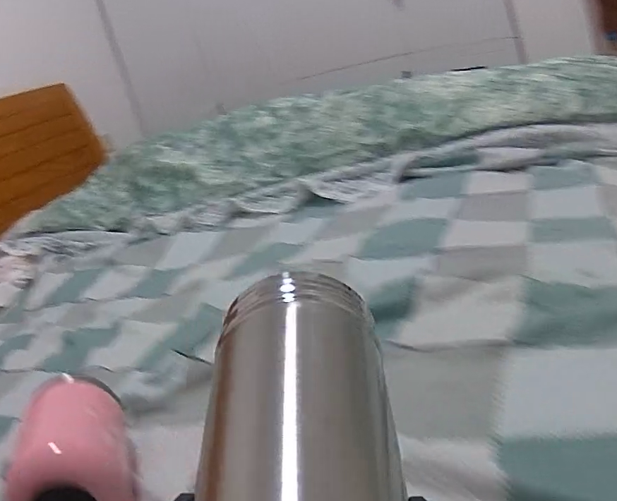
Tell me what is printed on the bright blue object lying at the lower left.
The object at the lower left is pink, not blue, and no print can be made out on it.
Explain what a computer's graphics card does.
A graphics card processes and produces the images that are shown on the screen.
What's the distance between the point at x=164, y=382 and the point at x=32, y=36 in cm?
200.4
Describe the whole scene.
A shiny metal cylinder with a ridged top is in the foreground, with a rounded pink object to its left. They are over a bed with a green, grey and white checked cover, and a mottled green fabric lies further back. Behind it are a pale wall or panels and a piece of brown wood.
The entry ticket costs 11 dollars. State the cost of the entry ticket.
11 dollars
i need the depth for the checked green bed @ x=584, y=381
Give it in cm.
28.8
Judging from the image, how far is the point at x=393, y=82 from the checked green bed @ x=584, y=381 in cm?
85.0
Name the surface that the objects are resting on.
A bed with a checked cover
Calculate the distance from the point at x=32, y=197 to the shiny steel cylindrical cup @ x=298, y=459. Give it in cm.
181.6
